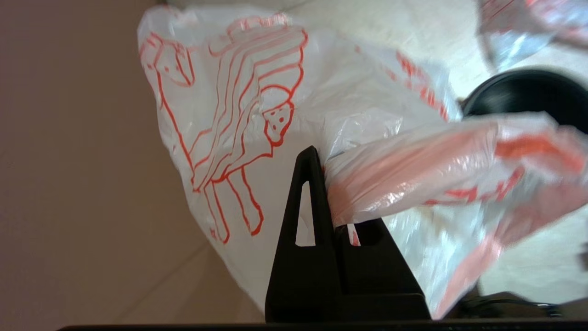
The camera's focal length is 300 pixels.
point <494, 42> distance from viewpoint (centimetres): 71
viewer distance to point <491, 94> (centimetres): 53
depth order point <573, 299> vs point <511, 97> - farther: point <573, 299>
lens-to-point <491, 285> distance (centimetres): 73
